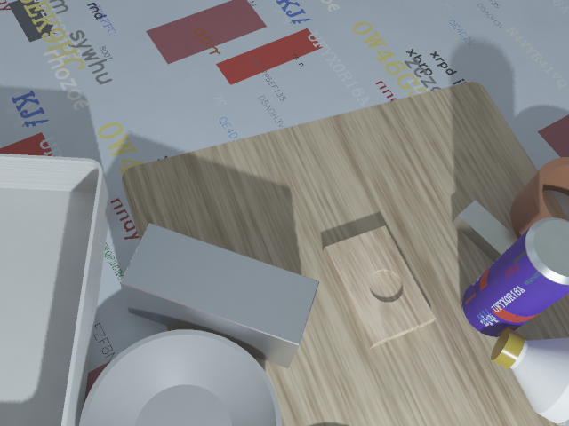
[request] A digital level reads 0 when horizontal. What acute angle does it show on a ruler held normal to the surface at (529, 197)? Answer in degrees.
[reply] 1°.
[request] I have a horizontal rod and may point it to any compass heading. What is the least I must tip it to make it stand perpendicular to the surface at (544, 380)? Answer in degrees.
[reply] 36°.
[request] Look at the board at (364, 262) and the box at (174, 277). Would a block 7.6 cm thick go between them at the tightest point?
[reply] Nope.
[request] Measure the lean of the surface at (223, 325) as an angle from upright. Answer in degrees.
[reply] 0°.
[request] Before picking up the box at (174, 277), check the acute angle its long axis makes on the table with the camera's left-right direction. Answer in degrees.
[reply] 18°.
